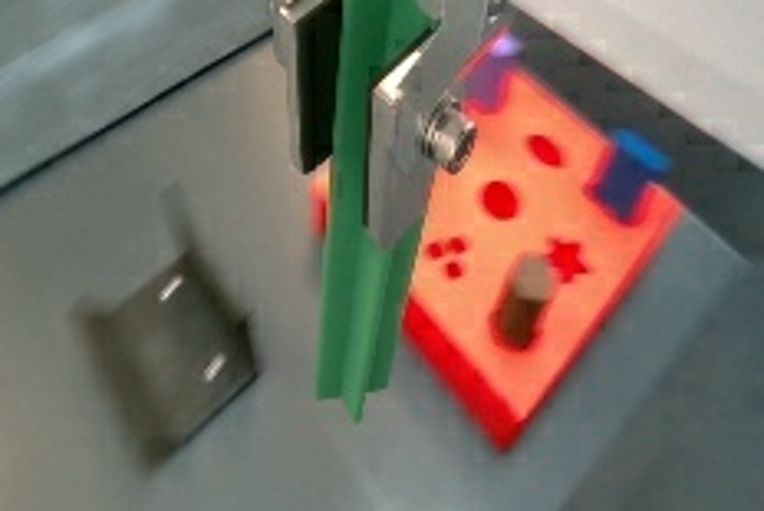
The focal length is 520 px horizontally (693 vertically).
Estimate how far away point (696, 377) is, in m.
0.403
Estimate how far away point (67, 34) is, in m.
0.534
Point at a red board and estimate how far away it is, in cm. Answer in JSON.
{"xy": [531, 169], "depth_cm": 46.5}
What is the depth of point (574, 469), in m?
0.397
